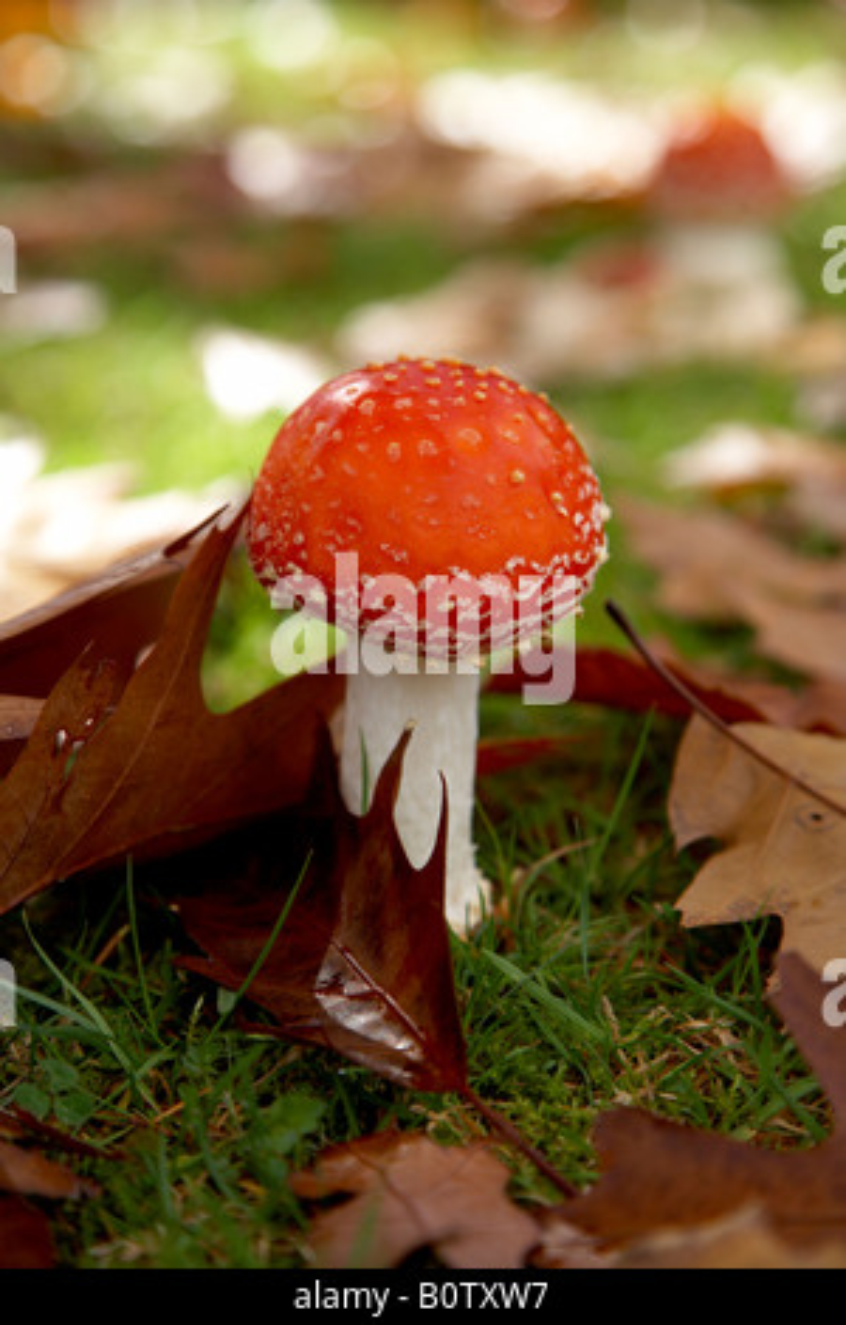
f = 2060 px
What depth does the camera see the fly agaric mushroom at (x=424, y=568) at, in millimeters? The fly agaric mushroom at (x=424, y=568) sits about 378 millimeters away.
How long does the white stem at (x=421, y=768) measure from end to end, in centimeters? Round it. Looks like 5 centimeters.
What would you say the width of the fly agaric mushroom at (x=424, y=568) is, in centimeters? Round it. I'd estimate 7 centimeters.
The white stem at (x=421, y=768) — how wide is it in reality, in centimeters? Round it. 3 centimeters wide.
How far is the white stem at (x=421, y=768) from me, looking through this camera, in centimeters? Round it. Roughly 42 centimeters from the viewpoint.
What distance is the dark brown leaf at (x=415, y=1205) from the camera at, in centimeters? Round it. It's about 34 centimeters away.
